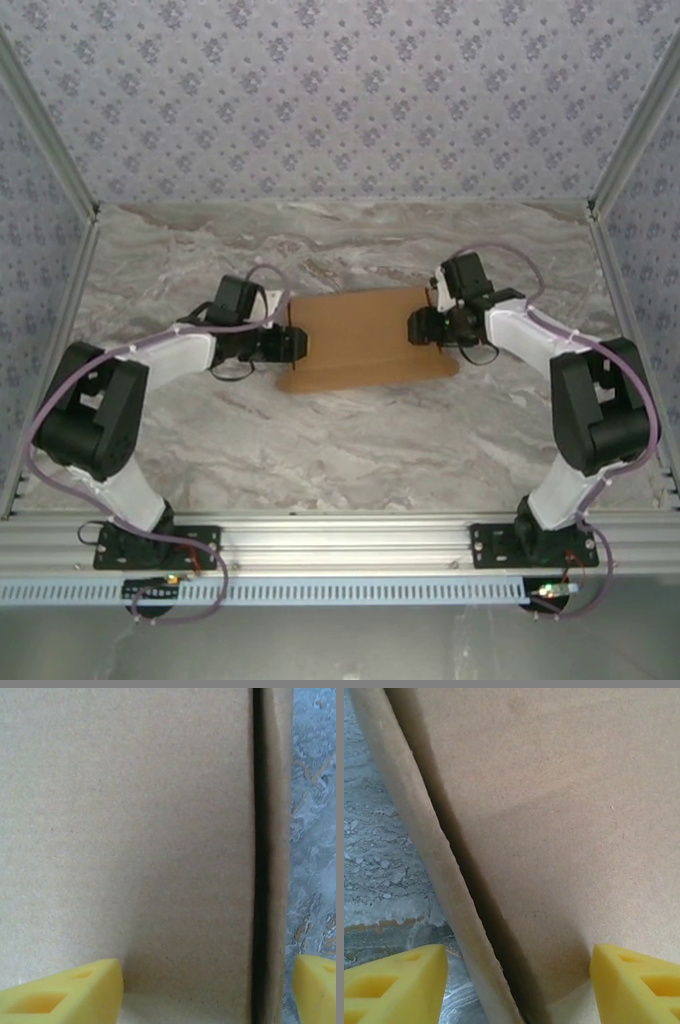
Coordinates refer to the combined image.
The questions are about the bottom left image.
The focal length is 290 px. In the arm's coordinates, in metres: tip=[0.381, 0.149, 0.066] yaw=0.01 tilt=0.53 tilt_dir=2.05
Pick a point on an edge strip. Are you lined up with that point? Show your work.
Edge strip: pixel (282, 829)
Where the gripper would land: (207, 970)
Error right in the image: about 0.024 m
Error up in the image: about 0.044 m
Image right, in the arm's axes = (cos(yaw), sin(yaw)) = (cos(0.01), sin(0.01)) = (1.000, 0.010)
Image up, in the arm's axes = (-sin(yaw), cos(yaw)) = (-0.010, 1.000)
Move = error right * image right + error up * image up = 0.024 * (1.000, 0.010) + 0.044 * (-0.010, 1.000) = (0.024, 0.044) m
New position = tip + move = (0.381, 0.149) + (0.024, 0.044) = (0.405, 0.193) m
Distance to move = sqrt(0.024^2 + 0.044^2) = 0.050 m
Lined up (within 0.02 m)? 0.050 >= 0.02, so no
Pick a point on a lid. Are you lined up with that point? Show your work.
Lid: pixel (113, 829)
Where the gripper would land: (207, 970)
Error right in the image: about -0.031 m
Error up in the image: about 0.045 m
Image right, in the arm's axes = (cos(yaw), sin(yaw)) = (cos(0.01), sin(0.01)) = (1.000, 0.010)
Image up, in the arm's axes = (-sin(yaw), cos(yaw)) = (-0.010, 1.000)
Move = error right * image right + error up * image up = -0.031 * (1.000, 0.010) + 0.045 * (-0.010, 1.000) = (-0.031, 0.045) m
New position = tip + move = (0.381, 0.149) + (-0.031, 0.045) = (0.350, 0.194) m
Distance to move = sqrt((-0.031)^2 + 0.045^2) = 0.055 m
Lined up (within 0.02 m)? 0.055 >= 0.02, so no
